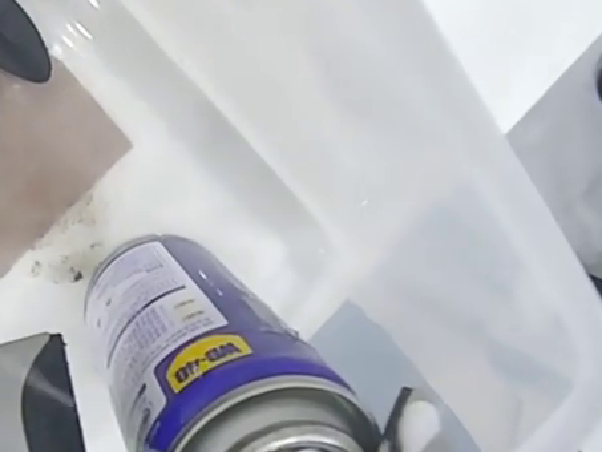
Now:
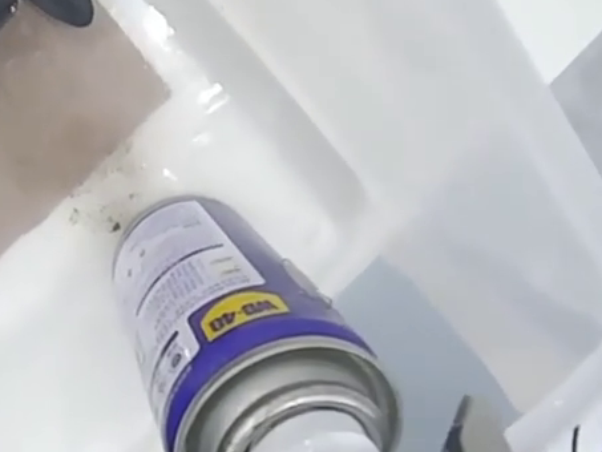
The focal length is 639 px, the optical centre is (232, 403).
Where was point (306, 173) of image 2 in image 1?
[268, 223]
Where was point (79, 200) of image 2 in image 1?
[40, 252]
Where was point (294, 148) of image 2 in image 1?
[256, 199]
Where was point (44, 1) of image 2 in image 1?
[1, 58]
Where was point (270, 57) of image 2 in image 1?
[231, 112]
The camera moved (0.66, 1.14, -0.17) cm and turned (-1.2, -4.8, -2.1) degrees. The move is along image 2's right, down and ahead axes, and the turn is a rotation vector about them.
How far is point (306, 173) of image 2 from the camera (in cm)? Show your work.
Same point in image 1: (268, 223)
Lens distortion: small
Without the rotation = (268, 223) rotated by (1.2, 4.8, 2.1) degrees = (329, 209)
Shift in y = 209 - 173 = 36 px
Pixels from centre = 209 - 403 = -194 px
Depth = (focal length * move down - pixels from centre * move ahead) / shift = (639 * 1.14 - (-194) * (-0.17)) / 36 = (728.46 - 32.98) / 36 = 695.48 / 36 = 19.3 cm
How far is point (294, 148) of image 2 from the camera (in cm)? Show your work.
Same point in image 1: (256, 199)
Lens distortion: small
Without the rotation = (256, 199) rotated by (1.2, 4.8, 2.1) degrees = (318, 185)
Shift in y = 185 - 148 = 37 px
Pixels from centre = 185 - 403 = -218 px
Depth = (focal length * move down - pixels from centre * move ahead) / shift = (639 * 1.14 - (-218) * (-0.17)) / 37 = (728.46 - 37.06) / 37 = 691.4 / 37 = 18.7 cm
